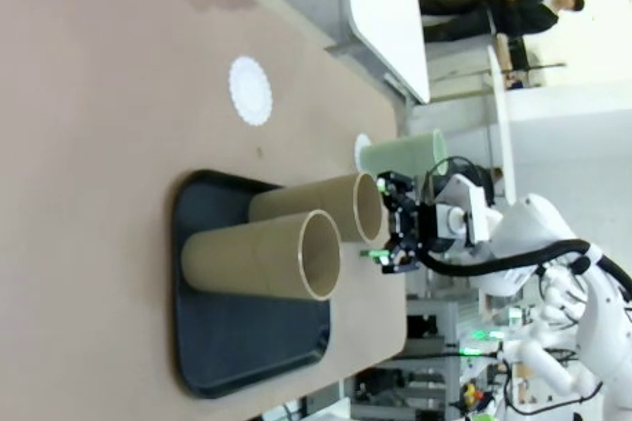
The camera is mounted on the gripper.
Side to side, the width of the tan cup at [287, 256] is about 7.0 centimetres.
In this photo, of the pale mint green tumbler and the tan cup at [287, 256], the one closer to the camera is the tan cup.
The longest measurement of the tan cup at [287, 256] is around 16.9 centimetres.
